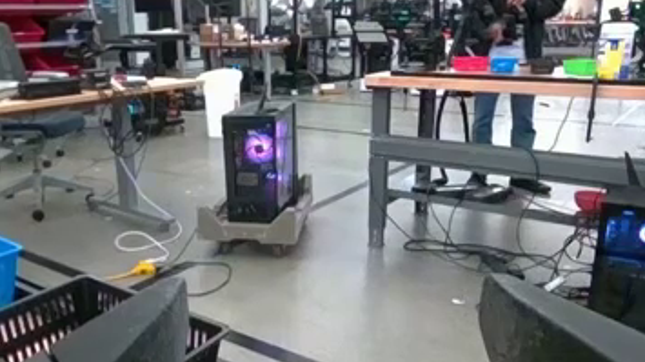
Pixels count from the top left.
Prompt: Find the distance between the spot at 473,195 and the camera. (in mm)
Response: Around 2717 mm.

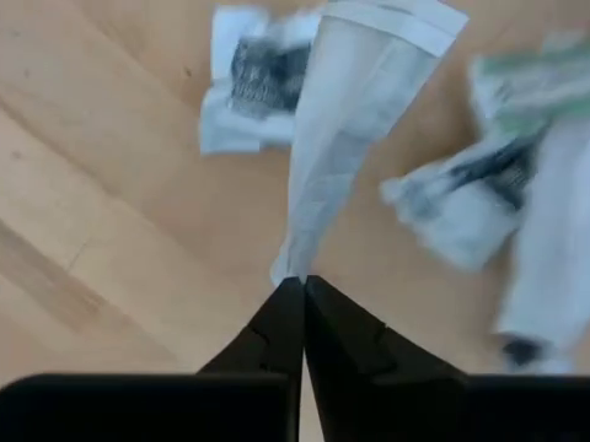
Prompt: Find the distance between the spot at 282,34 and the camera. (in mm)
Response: Around 123 mm.

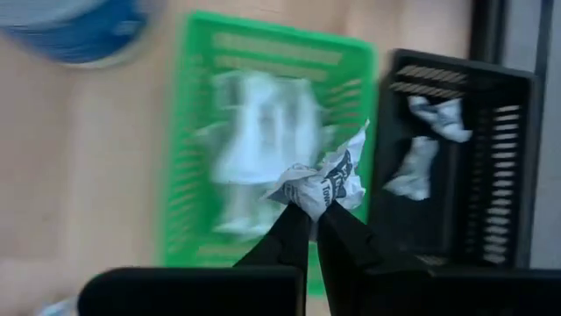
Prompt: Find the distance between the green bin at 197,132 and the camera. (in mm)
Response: Around 190 mm.

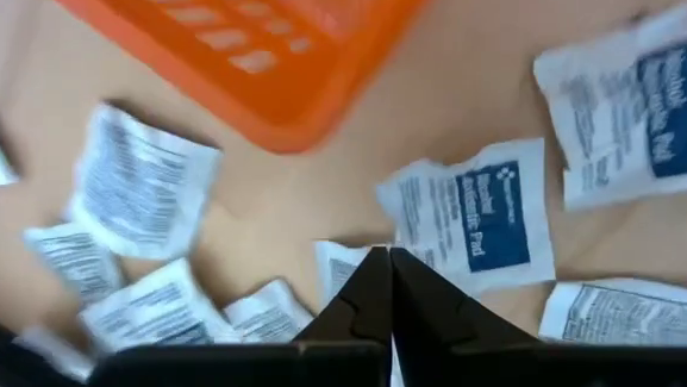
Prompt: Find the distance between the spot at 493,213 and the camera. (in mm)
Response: Around 113 mm.

